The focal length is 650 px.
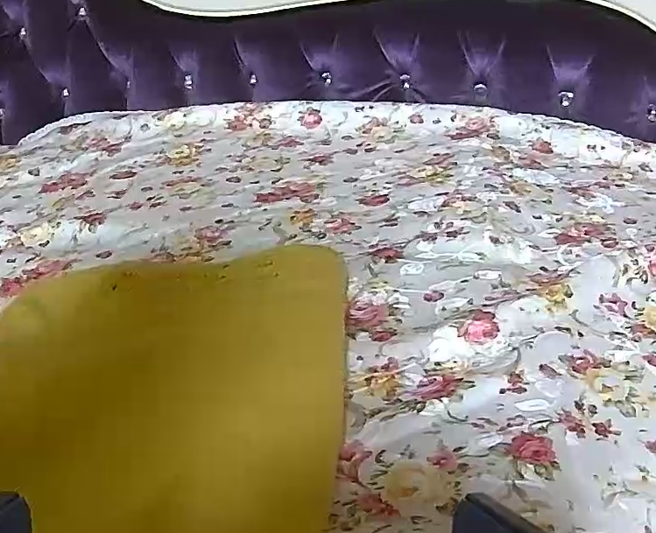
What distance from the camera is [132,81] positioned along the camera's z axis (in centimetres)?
85.1

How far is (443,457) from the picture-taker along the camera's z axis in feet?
0.896

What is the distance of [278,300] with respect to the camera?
0.348 metres

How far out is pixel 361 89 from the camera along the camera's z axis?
758 millimetres

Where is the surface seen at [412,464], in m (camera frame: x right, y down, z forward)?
(0.038, 0.084, 0.270)

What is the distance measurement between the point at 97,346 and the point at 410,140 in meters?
0.435

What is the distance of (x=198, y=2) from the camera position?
0.818 metres

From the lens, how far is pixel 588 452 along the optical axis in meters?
0.282

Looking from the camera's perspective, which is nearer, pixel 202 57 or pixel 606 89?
pixel 606 89

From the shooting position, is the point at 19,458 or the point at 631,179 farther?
the point at 631,179

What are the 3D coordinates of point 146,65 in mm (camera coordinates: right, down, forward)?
(-239, -281, 842)

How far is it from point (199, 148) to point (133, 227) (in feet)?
0.615

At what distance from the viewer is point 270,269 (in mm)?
380

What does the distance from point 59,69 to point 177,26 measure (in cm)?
18.5

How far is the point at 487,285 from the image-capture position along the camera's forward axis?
0.404 meters

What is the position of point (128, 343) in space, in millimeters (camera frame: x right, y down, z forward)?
(-102, 39, 323)

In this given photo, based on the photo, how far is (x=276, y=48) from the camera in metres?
0.783

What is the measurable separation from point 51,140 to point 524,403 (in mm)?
699

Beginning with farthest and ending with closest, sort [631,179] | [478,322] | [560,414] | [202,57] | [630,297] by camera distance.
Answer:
[202,57] > [631,179] > [630,297] > [478,322] > [560,414]

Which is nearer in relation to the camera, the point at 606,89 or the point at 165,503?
the point at 165,503

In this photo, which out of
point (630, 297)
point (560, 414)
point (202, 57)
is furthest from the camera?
point (202, 57)

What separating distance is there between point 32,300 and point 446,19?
0.547m

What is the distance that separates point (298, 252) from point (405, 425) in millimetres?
143
